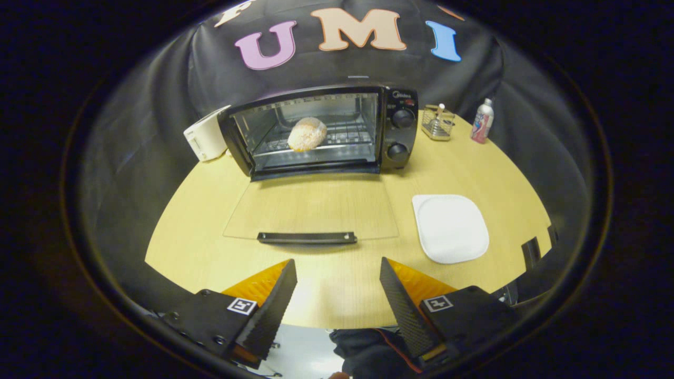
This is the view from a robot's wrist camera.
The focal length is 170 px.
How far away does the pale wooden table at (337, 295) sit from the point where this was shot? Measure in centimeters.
Around 18.3 centimeters.
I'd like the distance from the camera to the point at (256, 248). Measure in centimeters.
About 24.3 centimeters from the camera.
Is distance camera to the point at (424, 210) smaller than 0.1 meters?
no
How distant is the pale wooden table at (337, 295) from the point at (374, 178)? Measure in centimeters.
They're about 25.4 centimeters apart.
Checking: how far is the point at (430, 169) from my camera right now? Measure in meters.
It's about 0.348 meters away.
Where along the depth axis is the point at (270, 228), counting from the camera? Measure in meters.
Depth: 0.270 meters.
